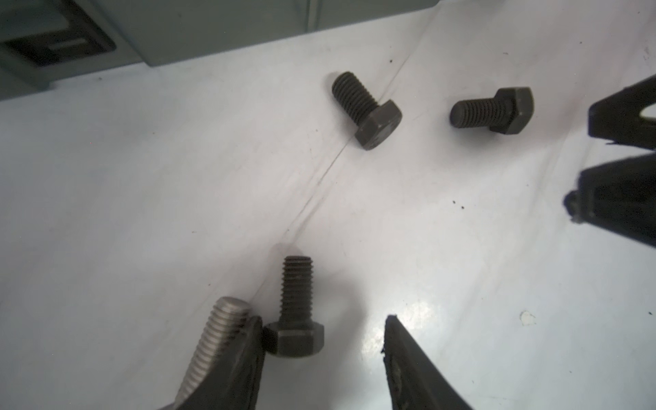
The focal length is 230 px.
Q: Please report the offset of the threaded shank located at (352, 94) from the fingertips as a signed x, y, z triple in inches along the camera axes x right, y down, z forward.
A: (0.5, -3.8, 0.5)
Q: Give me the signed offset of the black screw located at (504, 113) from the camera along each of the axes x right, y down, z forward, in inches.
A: (3.6, -1.6, 4.7)
